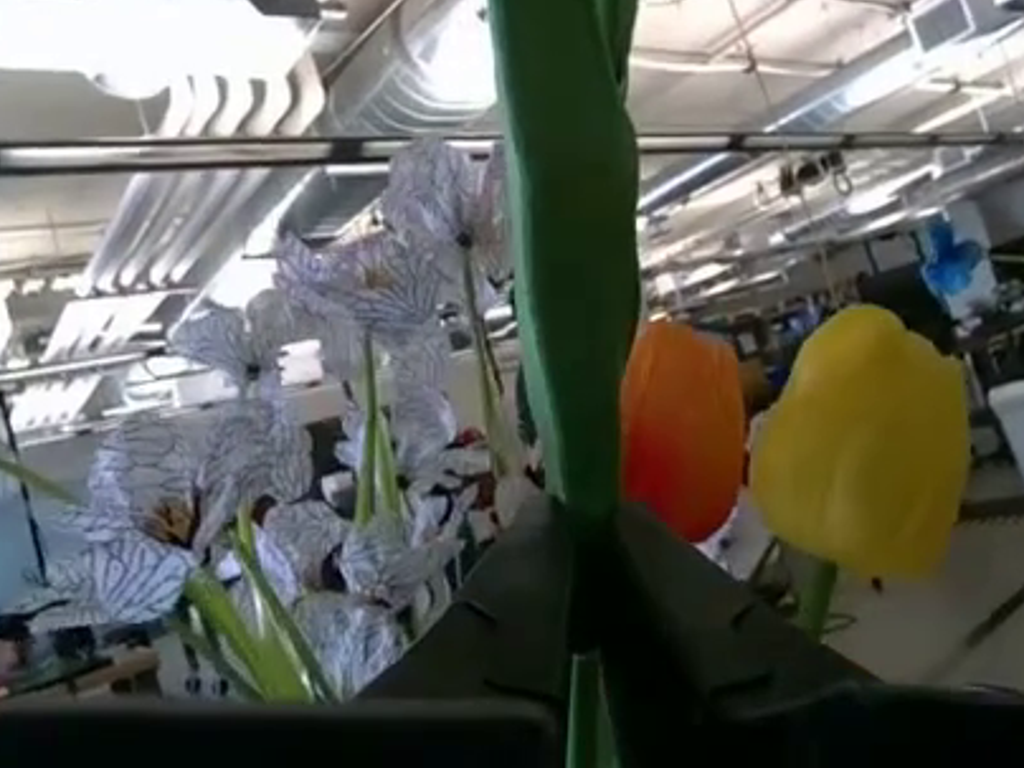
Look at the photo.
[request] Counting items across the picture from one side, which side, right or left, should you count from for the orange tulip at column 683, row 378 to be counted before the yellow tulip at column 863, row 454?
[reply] left
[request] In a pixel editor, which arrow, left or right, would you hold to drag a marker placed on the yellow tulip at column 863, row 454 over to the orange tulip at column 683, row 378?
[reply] left
